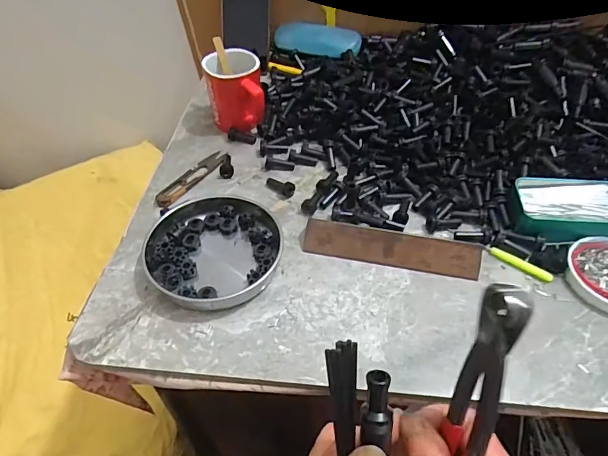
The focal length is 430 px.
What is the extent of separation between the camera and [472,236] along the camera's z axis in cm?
47.8

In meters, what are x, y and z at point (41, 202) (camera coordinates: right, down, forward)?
(-0.535, -0.052, 0.879)

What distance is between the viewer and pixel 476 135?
585 mm

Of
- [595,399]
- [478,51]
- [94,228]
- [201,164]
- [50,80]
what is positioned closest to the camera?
[595,399]

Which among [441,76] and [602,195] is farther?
[441,76]

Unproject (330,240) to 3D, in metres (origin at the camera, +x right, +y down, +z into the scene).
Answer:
(0.028, 0.014, 0.466)

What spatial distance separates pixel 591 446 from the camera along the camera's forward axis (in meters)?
1.009

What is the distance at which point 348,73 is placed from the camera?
26.02 inches

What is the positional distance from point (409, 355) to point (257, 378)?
138 mm

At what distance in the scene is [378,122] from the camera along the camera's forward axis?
1.945 ft

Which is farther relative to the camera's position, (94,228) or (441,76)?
(94,228)

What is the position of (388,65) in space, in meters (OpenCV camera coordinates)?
(0.127, -0.245, 0.650)

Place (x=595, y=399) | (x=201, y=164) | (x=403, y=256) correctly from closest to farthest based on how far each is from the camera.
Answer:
(x=595, y=399)
(x=403, y=256)
(x=201, y=164)

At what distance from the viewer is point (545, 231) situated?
0.466m

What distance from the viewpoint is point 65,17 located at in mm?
926

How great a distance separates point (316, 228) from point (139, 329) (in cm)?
20.5

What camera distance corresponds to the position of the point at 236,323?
0.413m

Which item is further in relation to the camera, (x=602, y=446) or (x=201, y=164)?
(x=602, y=446)

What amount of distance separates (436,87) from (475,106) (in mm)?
63

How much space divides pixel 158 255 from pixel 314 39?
0.490 metres

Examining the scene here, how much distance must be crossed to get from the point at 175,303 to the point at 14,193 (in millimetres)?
662

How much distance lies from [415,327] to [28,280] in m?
0.775

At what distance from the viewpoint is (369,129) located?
1.897 ft
